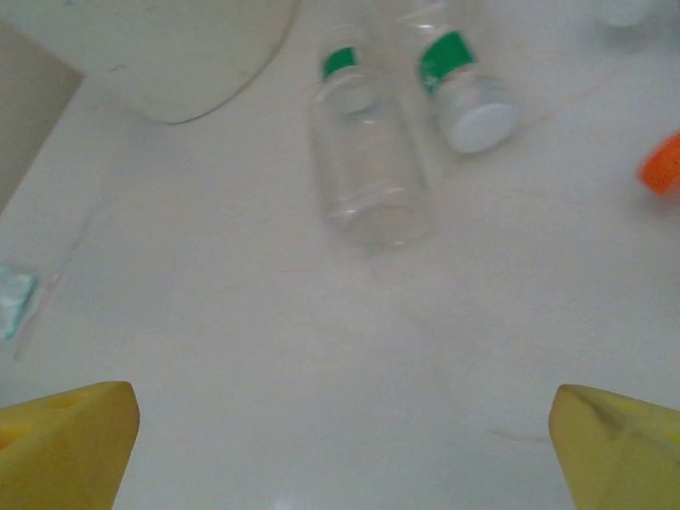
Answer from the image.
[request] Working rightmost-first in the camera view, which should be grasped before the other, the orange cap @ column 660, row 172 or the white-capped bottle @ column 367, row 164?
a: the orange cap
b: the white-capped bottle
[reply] a: the orange cap
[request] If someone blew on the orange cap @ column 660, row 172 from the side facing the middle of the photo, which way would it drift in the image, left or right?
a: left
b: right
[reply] b: right
